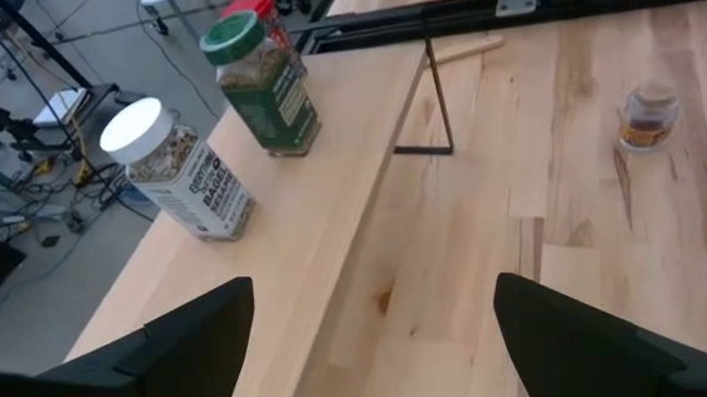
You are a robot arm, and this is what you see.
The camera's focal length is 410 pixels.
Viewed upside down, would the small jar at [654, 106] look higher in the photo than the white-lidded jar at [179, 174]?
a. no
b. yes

a

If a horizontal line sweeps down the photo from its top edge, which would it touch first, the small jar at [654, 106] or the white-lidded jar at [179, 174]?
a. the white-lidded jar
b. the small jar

b

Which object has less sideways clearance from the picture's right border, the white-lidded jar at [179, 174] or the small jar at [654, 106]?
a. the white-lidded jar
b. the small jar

b

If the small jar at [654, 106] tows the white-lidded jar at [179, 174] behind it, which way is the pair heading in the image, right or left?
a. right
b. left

a

